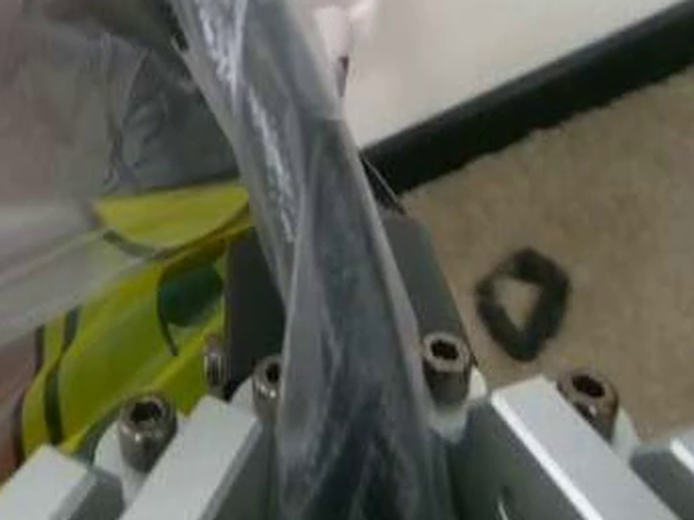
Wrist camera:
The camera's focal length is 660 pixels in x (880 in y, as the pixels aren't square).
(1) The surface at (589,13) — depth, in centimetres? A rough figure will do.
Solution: 51
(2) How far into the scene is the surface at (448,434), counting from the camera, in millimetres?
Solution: 92
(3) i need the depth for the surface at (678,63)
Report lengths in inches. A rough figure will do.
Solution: 22
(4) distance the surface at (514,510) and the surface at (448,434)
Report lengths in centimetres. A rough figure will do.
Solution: 1
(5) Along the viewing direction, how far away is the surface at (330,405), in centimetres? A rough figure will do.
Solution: 9
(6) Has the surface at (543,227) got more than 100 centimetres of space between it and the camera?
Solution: no
